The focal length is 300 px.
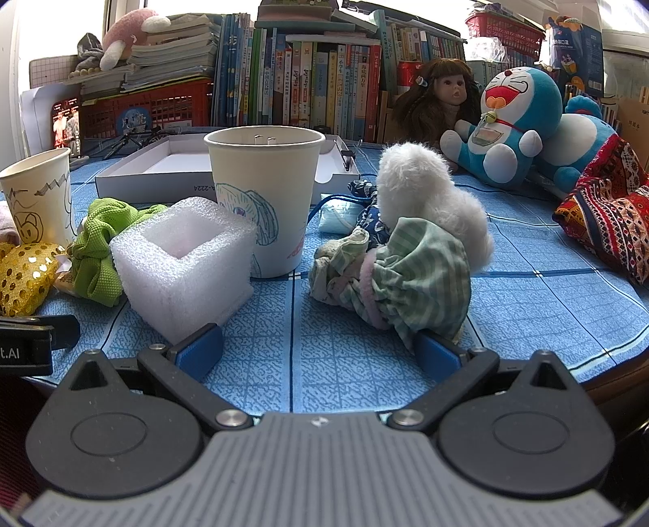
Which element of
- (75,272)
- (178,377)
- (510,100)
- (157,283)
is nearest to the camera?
(178,377)

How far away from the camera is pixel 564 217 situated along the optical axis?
0.273 meters

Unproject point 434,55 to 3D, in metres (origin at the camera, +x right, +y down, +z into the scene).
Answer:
(0.269, -0.480, 0.563)

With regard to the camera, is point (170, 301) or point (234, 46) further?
point (234, 46)

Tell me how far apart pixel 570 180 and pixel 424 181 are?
0.387 meters

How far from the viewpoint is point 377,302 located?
15.2 cm

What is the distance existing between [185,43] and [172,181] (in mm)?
426

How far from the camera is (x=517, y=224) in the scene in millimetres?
308

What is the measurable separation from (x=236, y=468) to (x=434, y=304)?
0.380 feet

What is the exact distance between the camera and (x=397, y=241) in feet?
0.495

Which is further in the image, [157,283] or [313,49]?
[313,49]

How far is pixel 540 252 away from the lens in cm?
25.9

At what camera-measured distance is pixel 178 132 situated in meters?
0.550

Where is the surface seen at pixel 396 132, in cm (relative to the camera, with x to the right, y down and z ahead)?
(16.1, -26.8, 59.6)

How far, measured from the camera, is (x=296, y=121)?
624mm

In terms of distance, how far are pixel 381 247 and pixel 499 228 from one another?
212 mm

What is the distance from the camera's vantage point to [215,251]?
0.129m

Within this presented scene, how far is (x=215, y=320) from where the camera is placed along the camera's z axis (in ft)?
0.483

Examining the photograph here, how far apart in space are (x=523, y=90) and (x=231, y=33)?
556mm

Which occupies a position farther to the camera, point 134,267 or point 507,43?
point 507,43

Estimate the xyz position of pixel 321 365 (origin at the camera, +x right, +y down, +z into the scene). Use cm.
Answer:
(0.0, 5.2, 14.1)

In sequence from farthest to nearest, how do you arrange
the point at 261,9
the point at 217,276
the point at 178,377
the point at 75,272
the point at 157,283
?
1. the point at 261,9
2. the point at 75,272
3. the point at 217,276
4. the point at 157,283
5. the point at 178,377

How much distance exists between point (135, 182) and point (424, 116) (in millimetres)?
499
